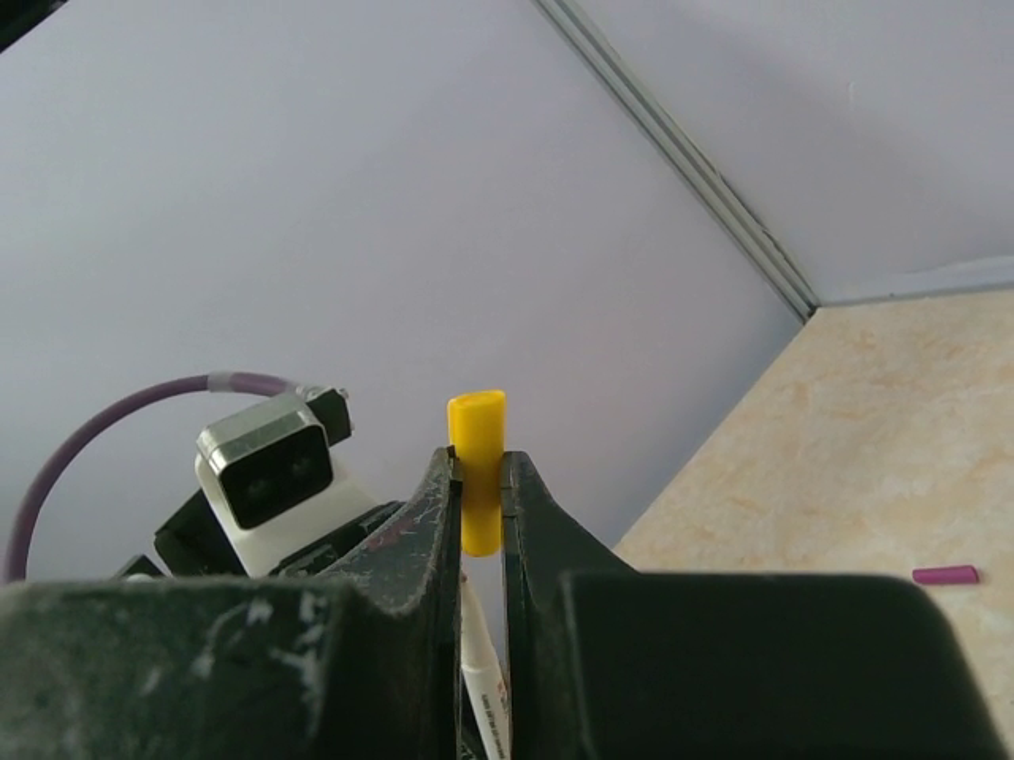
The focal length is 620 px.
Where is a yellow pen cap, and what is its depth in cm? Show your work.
Position in the image: (477, 415)
Endpoints: (476, 393), (476, 556)
Span in the image = 556 - 393 = 163 px
True span ≈ 3.9 cm
Depth = focal length · true span / span in the image = 620 · 3.9 / 163 = 14.8 cm
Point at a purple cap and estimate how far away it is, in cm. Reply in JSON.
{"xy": [946, 575], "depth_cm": 44.5}
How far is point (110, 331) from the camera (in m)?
0.72
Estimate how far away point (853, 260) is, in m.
0.82
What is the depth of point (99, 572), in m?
0.72
